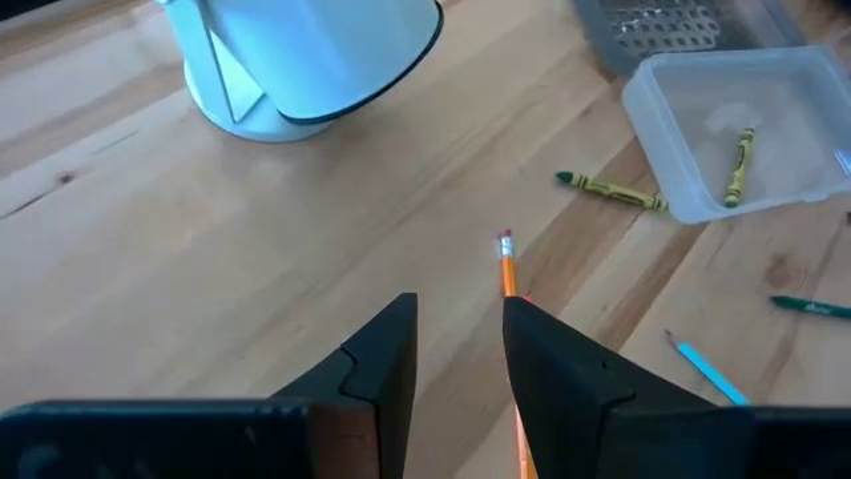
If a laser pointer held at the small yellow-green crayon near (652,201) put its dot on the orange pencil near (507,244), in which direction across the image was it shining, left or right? Left
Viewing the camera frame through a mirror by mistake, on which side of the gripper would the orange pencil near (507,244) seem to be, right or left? Left
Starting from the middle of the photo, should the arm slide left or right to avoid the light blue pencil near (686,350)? Left
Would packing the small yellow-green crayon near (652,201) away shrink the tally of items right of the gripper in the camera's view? Yes
